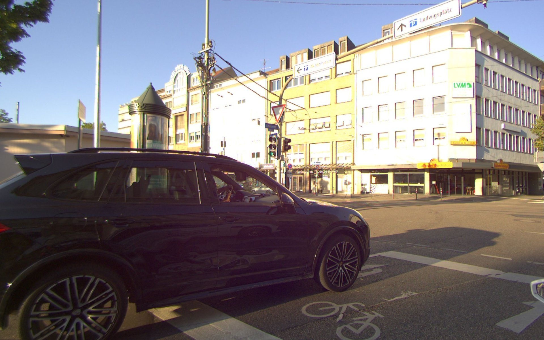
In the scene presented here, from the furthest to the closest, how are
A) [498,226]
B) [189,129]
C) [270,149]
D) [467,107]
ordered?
[189,129] > [467,107] > [270,149] > [498,226]

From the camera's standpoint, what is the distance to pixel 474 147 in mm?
27827

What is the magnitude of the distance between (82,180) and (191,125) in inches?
1974

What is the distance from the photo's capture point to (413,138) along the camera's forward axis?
29.6 metres

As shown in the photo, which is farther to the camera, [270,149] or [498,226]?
[270,149]

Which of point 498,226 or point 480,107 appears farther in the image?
point 480,107

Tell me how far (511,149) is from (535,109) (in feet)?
30.0

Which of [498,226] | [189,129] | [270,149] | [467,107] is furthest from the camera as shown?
[189,129]

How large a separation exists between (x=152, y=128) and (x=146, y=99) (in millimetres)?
1178

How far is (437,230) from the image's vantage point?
777cm

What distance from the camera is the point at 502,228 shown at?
27.4 ft

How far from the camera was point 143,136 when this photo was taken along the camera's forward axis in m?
11.4

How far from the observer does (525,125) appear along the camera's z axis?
113 ft

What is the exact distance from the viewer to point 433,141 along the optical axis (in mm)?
28438

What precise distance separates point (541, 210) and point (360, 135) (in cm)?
2055

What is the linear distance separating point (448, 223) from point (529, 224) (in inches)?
100

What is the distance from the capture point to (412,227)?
8335 millimetres

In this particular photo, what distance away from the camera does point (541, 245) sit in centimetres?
629

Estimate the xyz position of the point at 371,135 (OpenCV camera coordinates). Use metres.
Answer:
(11.15, -4.01, 31.99)

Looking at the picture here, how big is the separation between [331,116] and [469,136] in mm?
14573

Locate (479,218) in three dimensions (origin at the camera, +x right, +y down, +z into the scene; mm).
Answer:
(7599, 1641, 10315)

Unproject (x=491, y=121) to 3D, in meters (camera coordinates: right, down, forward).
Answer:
(23.15, -5.20, 29.75)
